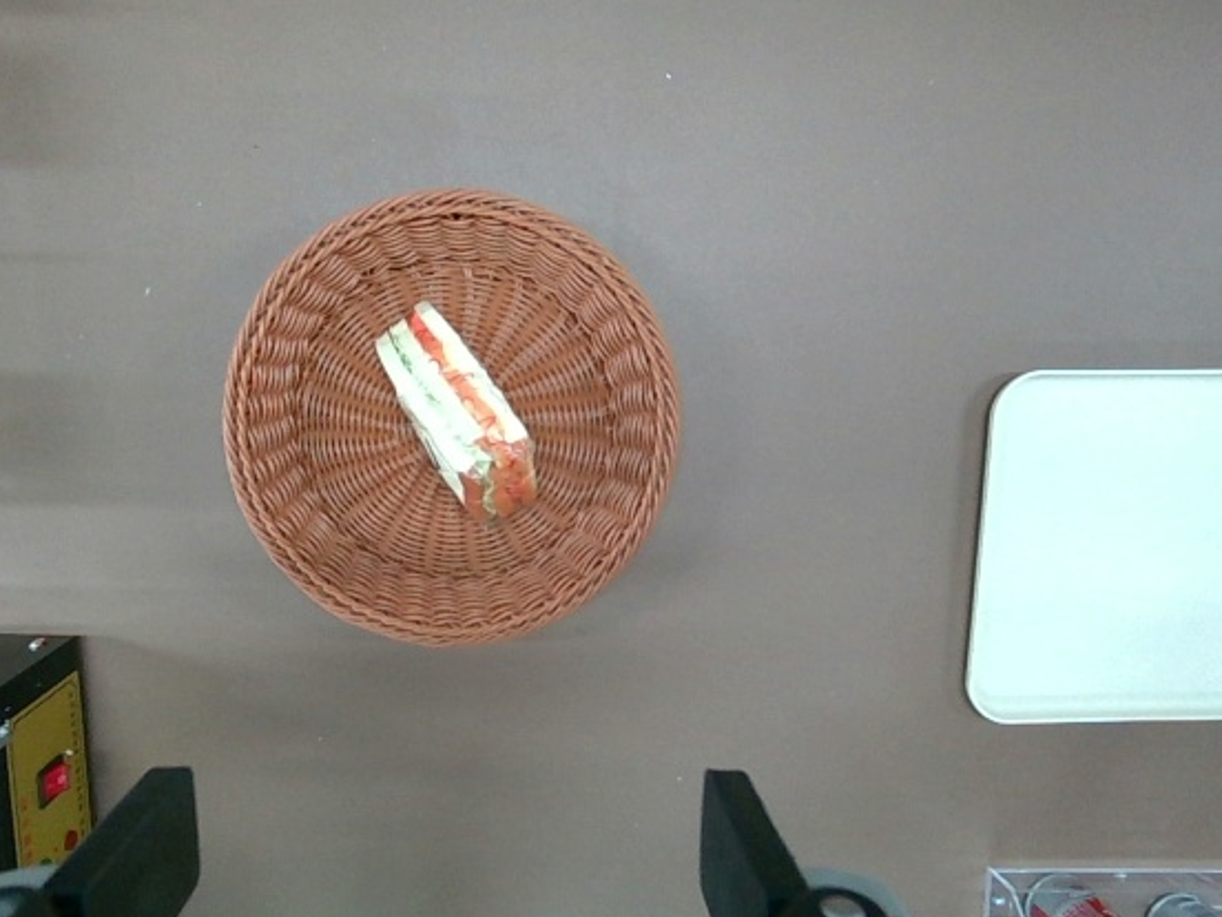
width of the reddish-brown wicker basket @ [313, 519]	0.293 m
